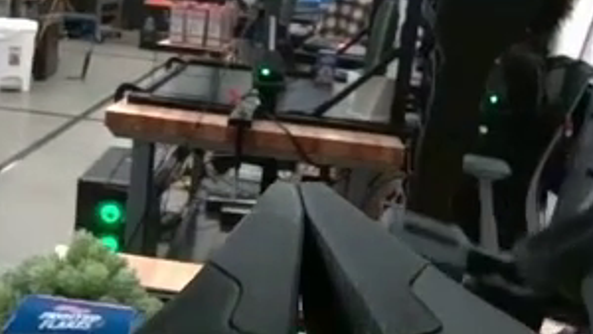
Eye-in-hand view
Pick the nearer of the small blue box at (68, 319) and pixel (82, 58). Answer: The small blue box at (68, 319).
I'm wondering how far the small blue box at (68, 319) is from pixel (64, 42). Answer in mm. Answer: Around 5512 mm.
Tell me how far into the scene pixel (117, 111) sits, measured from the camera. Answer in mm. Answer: Around 1593 mm.
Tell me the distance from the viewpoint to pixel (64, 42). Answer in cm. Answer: Around 538.7 cm.
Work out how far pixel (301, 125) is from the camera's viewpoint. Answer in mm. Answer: Around 1713 mm.
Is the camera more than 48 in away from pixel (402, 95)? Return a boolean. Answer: True
